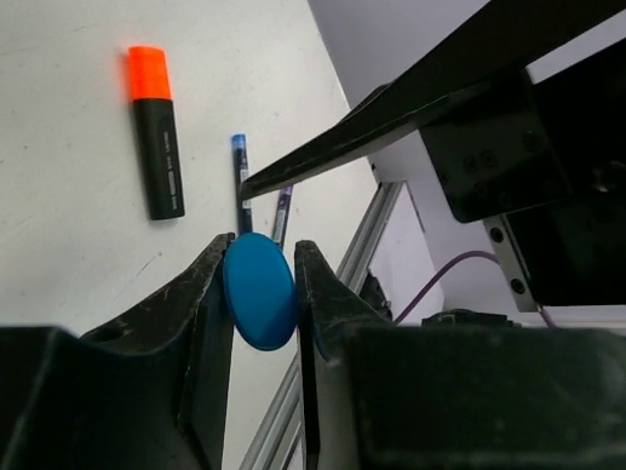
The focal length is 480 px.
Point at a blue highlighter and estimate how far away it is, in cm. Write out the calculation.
Position in the image: (260, 293)
Opposite edges: (246, 234), (274, 349)
Span in pixels = sqrt((274 - 246)**2 + (349 - 234)**2) = 118 px
Physical span ~ 2.7 cm
Distance from the camera = focal length * physical span / span in pixels = 480 * 2.7 / 118 = 11.0 cm
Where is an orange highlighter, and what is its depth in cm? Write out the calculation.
Position in the image: (150, 85)
Opposite edges: (143, 46), (169, 219)
Span in pixels = sqrt((169 - 143)**2 + (219 - 46)**2) = 175 px
Physical span ~ 10.4 cm
Distance from the camera = focal length * physical span / span in pixels = 480 * 10.4 / 175 = 28.5 cm
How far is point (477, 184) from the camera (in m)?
0.162
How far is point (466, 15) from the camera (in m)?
0.520
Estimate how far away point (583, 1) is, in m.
0.106
